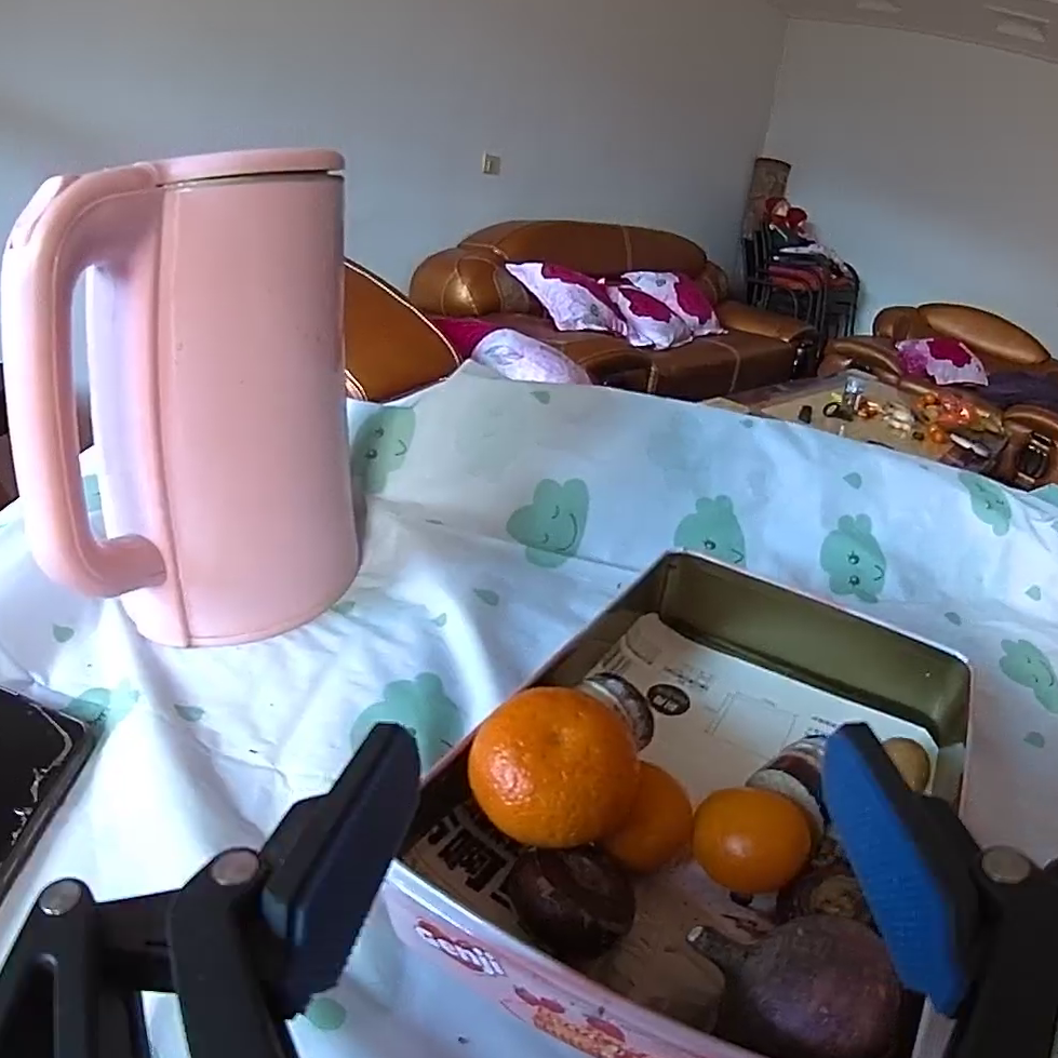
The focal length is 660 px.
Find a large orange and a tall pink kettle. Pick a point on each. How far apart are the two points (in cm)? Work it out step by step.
Large orange: at (552, 768), depth: about 16.5 cm
Tall pink kettle: at (228, 396), depth: about 22.4 cm
Difference in the image plane: about 18.3 cm
Depth difference = 22.4 - 16.5 = 5.9 cm
Total distance = sqrt(difference in the image plane^2 + depth difference^2) = sqrt(18.3^2 + 5.9^2) = 19.2 cm
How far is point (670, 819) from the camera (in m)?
0.19
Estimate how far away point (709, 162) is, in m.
3.56
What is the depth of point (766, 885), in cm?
18.3
